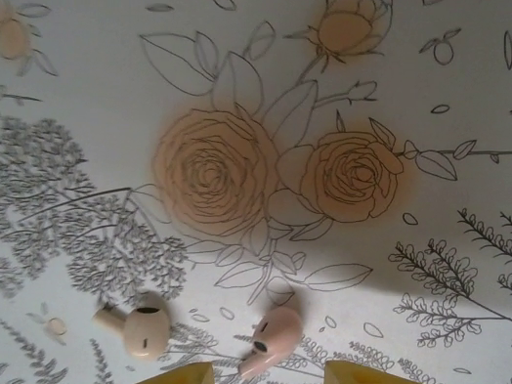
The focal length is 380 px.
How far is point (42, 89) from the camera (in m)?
0.122
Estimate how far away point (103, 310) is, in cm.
14.0
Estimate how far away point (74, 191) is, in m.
0.130
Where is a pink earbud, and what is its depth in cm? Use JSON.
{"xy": [273, 341], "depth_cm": 11.7}
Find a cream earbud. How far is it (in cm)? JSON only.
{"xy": [142, 329], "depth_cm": 12.6}
